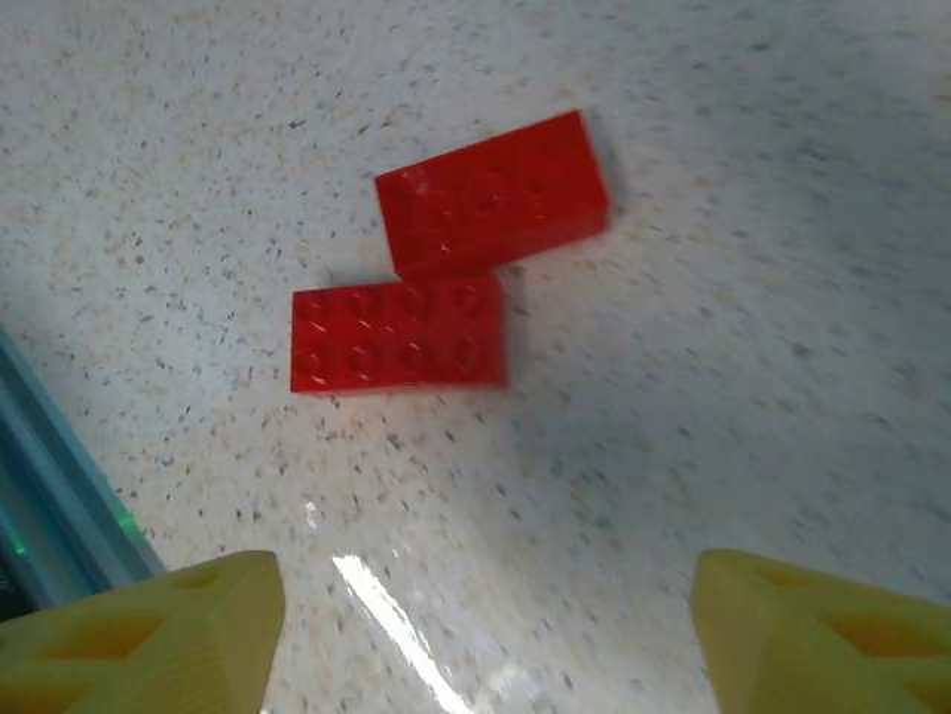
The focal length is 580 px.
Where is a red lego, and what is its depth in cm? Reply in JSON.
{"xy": [510, 197], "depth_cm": 16.5}
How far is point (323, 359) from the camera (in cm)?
17.1
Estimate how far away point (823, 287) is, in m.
0.166
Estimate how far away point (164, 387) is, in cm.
20.3
